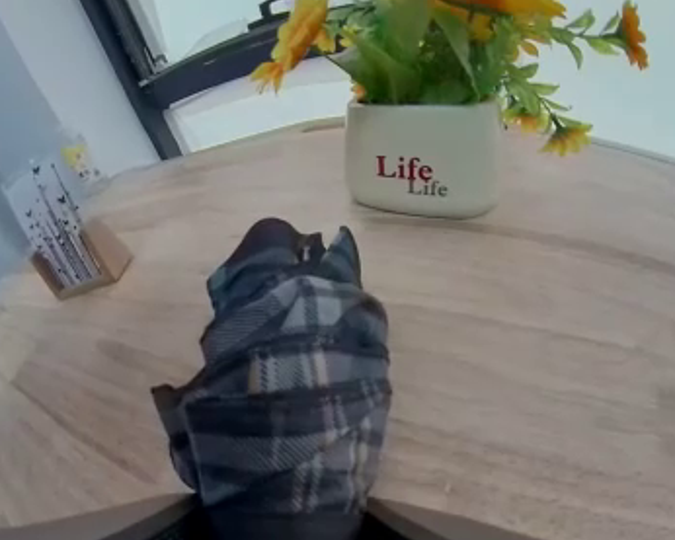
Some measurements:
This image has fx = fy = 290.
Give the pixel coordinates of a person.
I can't answer that: there isn't a person in the photo.
How far back from the lens is the point at x=441, y=474?
I'd estimate 9.1 centimeters.
Say the depth of the point at x=381, y=149.
Close to 20.6 centimeters.
How far does the folded plaid umbrella lie from the point of view of this shot?
The depth is 6.4 centimeters.
What is the depth value of the small card holder?
22.0 centimeters.
